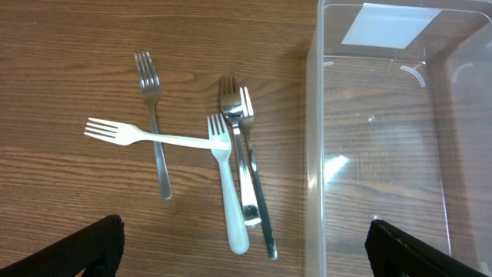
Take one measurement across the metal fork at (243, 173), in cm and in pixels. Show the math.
True size ≈ 18.7 cm
Endpoints: (227, 78), (252, 227)
Size in the image = √((252 - 227)² + (227 - 78)²) = 151 px
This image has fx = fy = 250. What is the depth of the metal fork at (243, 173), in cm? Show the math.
Distance = focal length · true size / size in the image = 250 · 18.7 / 151 = 31.0 cm
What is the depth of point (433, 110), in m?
0.317
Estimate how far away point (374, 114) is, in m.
0.316
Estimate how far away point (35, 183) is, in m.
0.295
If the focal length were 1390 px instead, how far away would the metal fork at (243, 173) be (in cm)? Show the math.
Distance = focal length · true size / size in the image = 1390 · 18.7 / 151 = 172.1 cm
